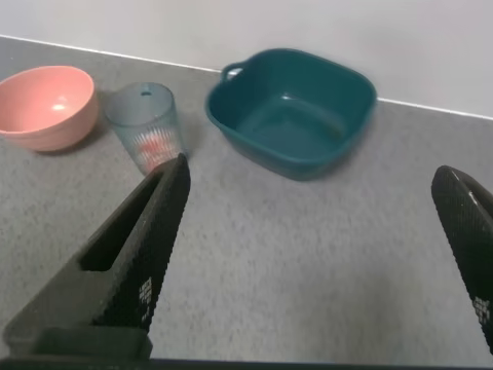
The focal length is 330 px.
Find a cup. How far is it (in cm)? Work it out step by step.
Location: (144, 125)
Opposite edges: (119, 138), (175, 106)
Size in the image = √((175 − 119)² + (138 − 106)²) = 64 px
Physical size ≈ 7.7 cm
Depth = focal length × physical size ÷ size in the image = 330 × 7.7 ÷ 64 = 39.7 cm
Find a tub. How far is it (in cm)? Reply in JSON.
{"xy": [291, 111], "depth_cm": 55.8}
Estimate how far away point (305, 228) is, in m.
0.432
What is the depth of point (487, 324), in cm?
9.0
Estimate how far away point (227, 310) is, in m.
0.368
